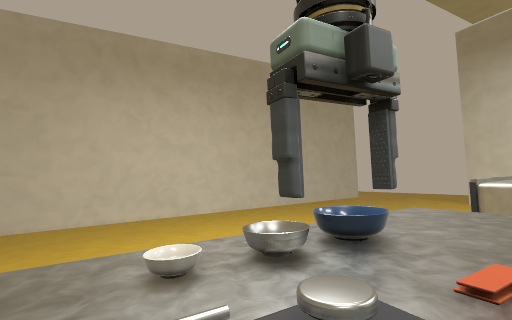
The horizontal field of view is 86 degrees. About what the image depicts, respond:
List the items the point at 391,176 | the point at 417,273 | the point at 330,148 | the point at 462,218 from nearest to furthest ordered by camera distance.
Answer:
the point at 391,176
the point at 417,273
the point at 462,218
the point at 330,148

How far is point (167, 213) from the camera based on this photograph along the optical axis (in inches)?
263.78

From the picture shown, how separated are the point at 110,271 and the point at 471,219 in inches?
40.48

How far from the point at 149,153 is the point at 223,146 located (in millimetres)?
1932

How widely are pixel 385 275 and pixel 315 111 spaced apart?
30.370ft

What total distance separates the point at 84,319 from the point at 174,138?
22.517ft

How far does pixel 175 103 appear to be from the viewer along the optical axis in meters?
6.982

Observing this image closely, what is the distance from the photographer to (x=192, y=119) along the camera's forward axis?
23.539 feet

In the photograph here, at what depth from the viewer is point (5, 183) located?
525.7 centimetres

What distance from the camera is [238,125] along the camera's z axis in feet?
25.701

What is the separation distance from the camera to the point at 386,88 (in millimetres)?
238

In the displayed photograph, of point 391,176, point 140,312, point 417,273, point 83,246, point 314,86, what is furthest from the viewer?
point 83,246

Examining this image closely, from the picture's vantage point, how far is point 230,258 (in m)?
0.565

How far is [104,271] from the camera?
515mm

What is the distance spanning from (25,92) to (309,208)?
6.861 m

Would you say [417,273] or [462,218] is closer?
[417,273]

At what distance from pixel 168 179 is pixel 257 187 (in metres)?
2.540

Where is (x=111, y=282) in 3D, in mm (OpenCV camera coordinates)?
(-240, 204, 457)

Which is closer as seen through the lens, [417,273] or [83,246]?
[417,273]

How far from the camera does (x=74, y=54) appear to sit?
596.4cm

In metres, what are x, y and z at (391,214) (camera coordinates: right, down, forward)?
(0.513, 0.207, 1.043)

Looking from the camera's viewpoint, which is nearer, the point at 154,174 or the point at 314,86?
the point at 314,86

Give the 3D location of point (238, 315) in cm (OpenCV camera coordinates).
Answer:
(-2.1, 18.8, 33.2)
